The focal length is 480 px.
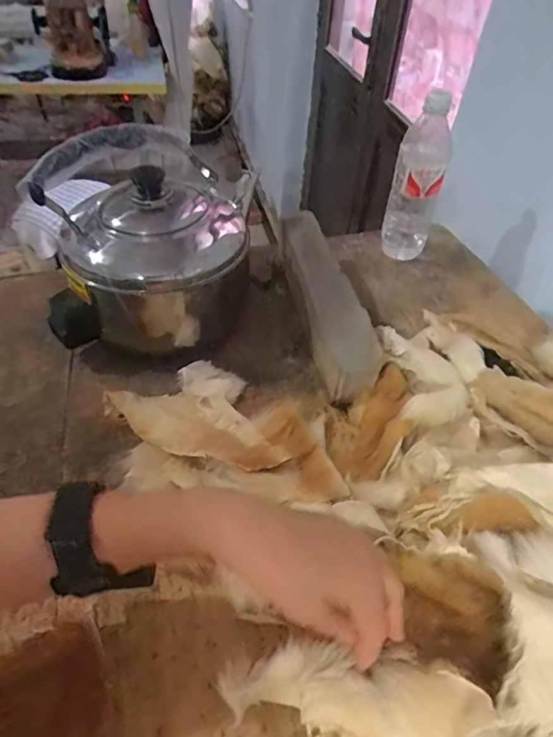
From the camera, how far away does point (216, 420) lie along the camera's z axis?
1.615 feet

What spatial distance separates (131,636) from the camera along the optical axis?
0.375m

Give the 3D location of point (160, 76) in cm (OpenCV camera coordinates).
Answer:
(-58.3, -146.1, 241.0)

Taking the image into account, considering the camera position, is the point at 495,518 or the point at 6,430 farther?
the point at 6,430

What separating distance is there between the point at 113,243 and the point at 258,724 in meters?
0.460

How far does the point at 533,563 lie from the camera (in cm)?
38.6

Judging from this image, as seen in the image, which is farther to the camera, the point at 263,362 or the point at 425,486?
the point at 263,362

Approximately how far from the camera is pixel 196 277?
52.4 centimetres

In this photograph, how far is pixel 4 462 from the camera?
1.592ft

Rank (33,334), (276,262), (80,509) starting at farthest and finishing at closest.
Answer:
(276,262), (33,334), (80,509)

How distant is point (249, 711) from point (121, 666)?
0.331ft

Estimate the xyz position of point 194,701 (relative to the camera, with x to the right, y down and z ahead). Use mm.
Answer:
(-58, 238, 344)

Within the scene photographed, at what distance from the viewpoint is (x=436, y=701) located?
32.8 centimetres

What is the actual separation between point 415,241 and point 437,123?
6.50 inches

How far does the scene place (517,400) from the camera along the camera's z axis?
512 mm

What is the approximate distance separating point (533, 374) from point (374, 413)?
206 mm

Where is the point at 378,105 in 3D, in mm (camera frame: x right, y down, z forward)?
(332, -858, 1568)

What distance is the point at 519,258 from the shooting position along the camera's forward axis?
2.436ft

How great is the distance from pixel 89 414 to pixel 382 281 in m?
0.449

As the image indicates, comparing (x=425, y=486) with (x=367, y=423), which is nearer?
(x=425, y=486)

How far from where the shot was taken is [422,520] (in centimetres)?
41.2

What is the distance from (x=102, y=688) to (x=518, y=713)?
11.21 inches

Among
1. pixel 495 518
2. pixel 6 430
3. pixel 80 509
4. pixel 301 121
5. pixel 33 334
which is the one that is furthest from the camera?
pixel 301 121
